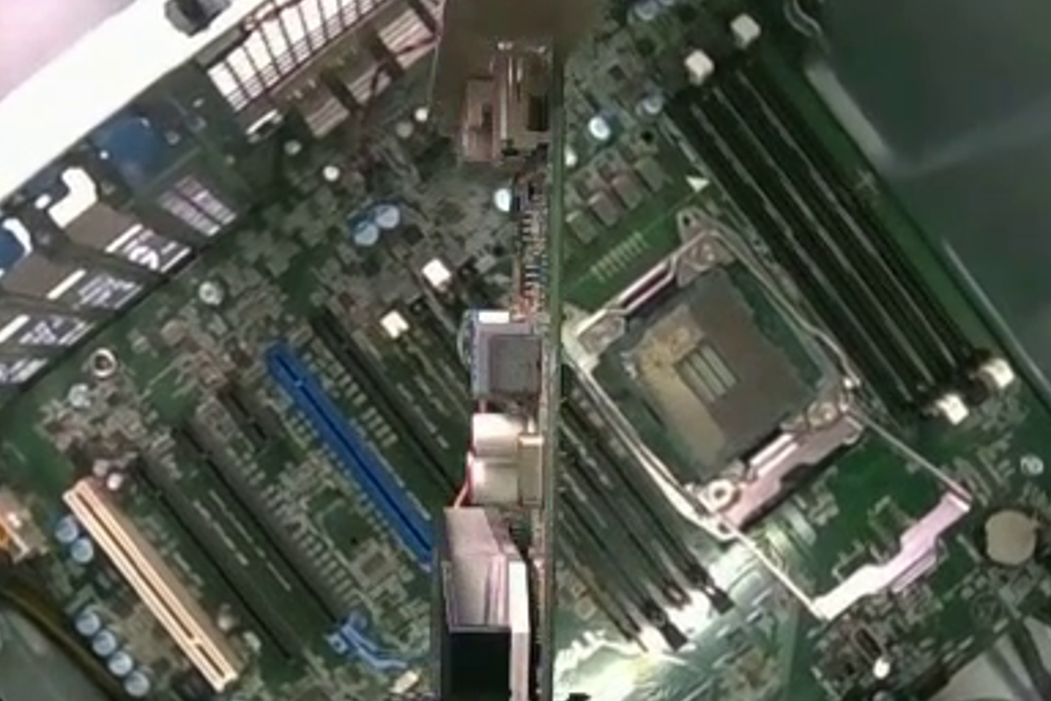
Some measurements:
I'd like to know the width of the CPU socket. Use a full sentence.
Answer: The width across the CPU socket works out to 76 mm.
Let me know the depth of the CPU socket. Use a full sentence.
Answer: Relative to the camera, the CPU socket sits at a depth of 382 mm.
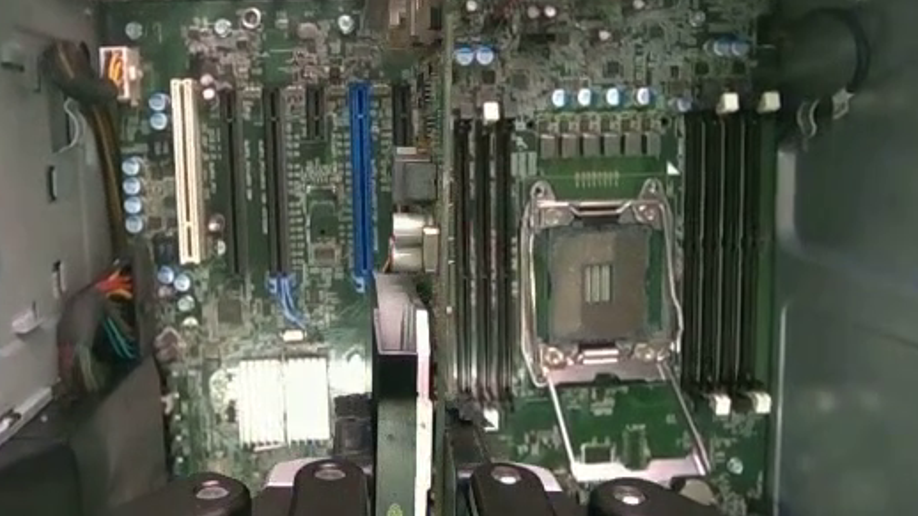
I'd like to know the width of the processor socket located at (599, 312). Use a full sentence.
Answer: The width across the processor socket located at (599, 312) works out to 77 mm.
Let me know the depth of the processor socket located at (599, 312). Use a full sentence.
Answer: Relative to the camera, the processor socket located at (599, 312) sits at a depth of 347 mm.
